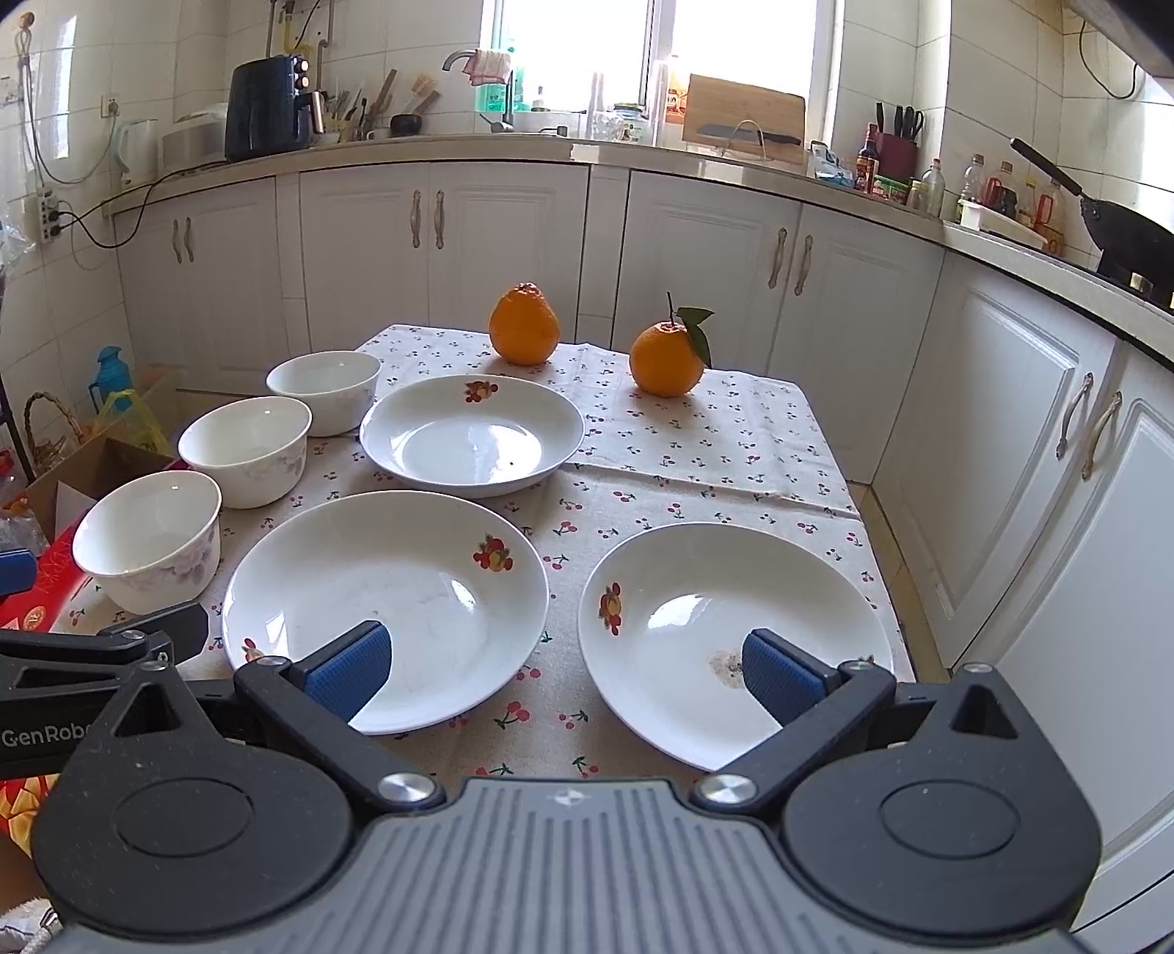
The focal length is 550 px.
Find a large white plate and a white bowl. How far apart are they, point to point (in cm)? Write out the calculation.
Large white plate: at (467, 435), depth ≈ 47.4 cm
White bowl: at (263, 425), depth ≈ 40.2 cm
Difference in the image plane ≈ 16.5 cm
Depth difference = 47.4 - 40.2 = 7.2 cm
Distance = sqrt(difference in the image plane^2 + depth difference^2) = sqrt(16.5^2 + 7.2^2) = 18.0 cm
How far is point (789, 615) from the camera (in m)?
0.321
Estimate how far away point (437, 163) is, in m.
1.057
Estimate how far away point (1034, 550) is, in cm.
63.6
